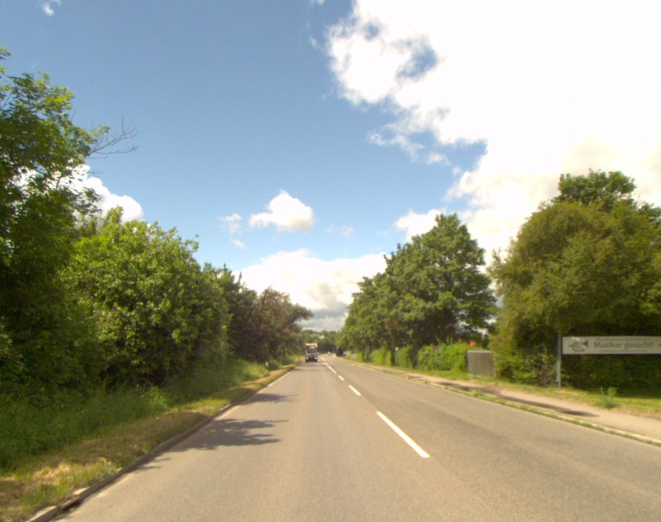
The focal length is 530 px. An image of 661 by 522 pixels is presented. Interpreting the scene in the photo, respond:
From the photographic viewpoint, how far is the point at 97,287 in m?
17.4

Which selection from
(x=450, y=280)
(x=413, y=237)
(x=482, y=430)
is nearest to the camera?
(x=482, y=430)

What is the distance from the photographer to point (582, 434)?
1102 centimetres

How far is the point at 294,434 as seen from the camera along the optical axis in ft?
34.2

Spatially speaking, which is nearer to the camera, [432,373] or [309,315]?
[432,373]

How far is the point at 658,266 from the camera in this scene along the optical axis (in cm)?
1995

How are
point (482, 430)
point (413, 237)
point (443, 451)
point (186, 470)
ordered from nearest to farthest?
point (186, 470) < point (443, 451) < point (482, 430) < point (413, 237)

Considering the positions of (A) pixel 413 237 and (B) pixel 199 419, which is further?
(A) pixel 413 237

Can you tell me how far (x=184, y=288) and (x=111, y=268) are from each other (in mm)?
4399

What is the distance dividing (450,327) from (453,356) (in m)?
14.7

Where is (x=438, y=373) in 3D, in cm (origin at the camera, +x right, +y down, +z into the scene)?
(763, 795, 3659)

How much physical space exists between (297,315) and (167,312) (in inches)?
2230

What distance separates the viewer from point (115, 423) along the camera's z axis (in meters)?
11.7

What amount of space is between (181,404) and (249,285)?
41333mm

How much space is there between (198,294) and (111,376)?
4.13m

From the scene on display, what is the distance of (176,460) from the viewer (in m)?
7.98

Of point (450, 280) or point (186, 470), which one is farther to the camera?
point (450, 280)

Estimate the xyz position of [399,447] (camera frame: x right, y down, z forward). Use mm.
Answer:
(1210, 3267, 8862)

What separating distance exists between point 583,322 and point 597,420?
8.03 meters

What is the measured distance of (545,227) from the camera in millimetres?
21684

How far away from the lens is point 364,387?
82.2ft

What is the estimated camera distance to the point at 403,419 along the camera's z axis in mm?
13052

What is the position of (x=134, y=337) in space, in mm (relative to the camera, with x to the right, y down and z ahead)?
(-5982, 2349, 15779)
